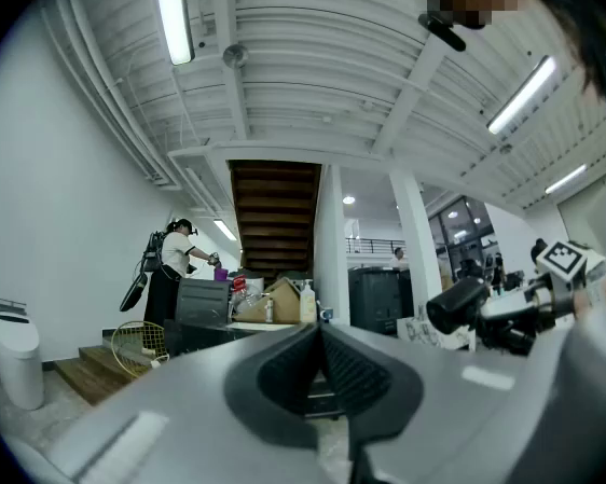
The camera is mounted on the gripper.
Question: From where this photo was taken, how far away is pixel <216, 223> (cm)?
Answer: Looks like 360.7 cm.

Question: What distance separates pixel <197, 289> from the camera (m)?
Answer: It's about 1.328 m away.

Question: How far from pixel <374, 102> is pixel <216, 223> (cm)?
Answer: ~375.7 cm

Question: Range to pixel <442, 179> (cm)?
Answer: About 198.9 cm from the camera.

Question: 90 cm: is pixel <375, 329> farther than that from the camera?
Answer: yep

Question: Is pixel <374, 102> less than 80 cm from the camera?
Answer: nope

